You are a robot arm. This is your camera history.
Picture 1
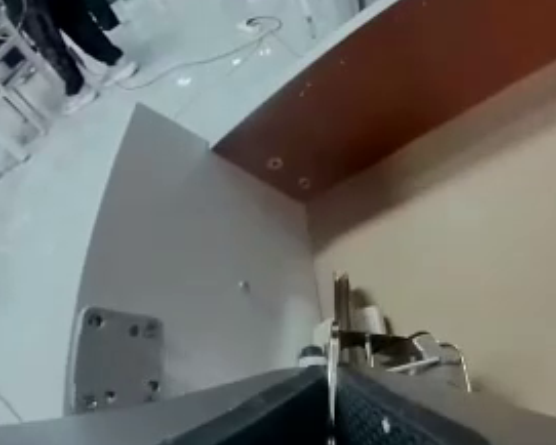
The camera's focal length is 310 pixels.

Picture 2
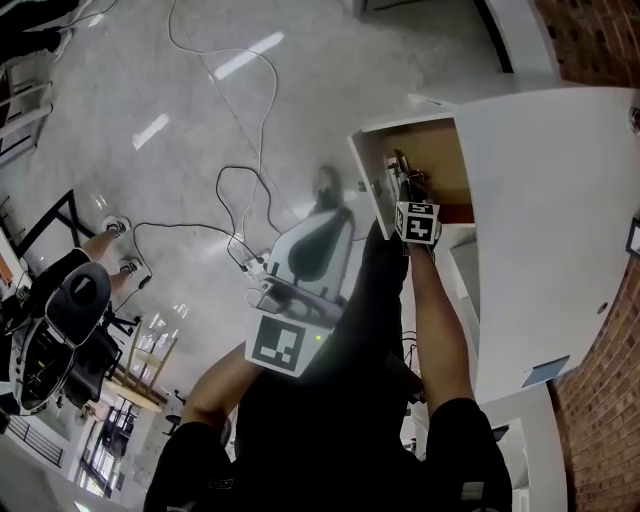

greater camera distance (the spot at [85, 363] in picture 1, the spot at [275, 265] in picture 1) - The spot at [275, 265] in picture 1.
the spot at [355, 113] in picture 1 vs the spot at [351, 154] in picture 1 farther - The spot at [351, 154] in picture 1.
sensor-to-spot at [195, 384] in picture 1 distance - 12.7 cm.
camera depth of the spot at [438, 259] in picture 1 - 16.7 cm.
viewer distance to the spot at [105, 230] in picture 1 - 13.1 cm.
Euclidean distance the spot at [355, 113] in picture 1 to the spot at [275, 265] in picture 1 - 11.2 cm.
